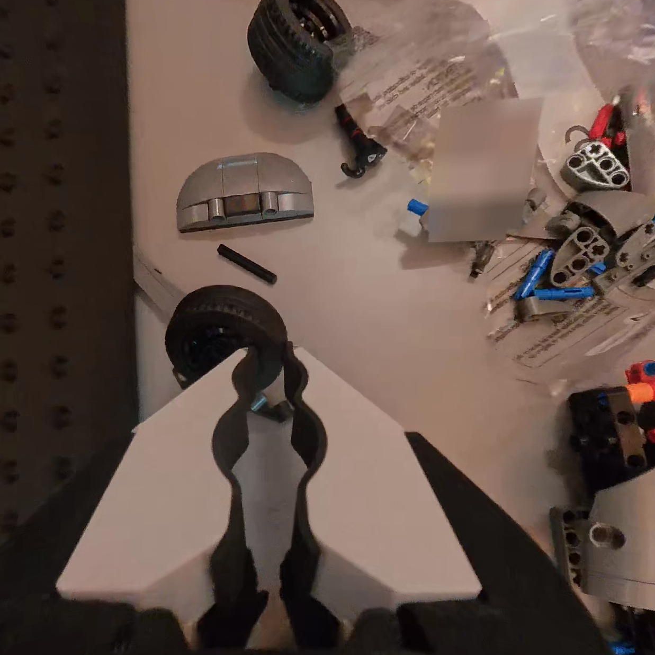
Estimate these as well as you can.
Which is the far one, the small black rubber tyre at pixel (225,331) or the tabletop at pixel (368,333)? Answer in a sentence.
Answer:
The more distant is the tabletop.
Which is the far one, the spot at pixel (379,548) or the spot at pixel (600,105)? Answer in a sentence.
Answer:
The more distant is the spot at pixel (600,105).
Which is the far one, the spot at pixel (30,146) or the spot at pixel (44,424)? Answer in a sentence.
Answer:
The more distant is the spot at pixel (30,146).
Which is the far one, the spot at pixel (618,298) or the spot at pixel (630,402)? Answer in a sentence.
Answer:
The more distant is the spot at pixel (618,298).
Report the depth value at the spot at pixel (226,228). Tell me briefly.
Answer:
About 20.9 cm.
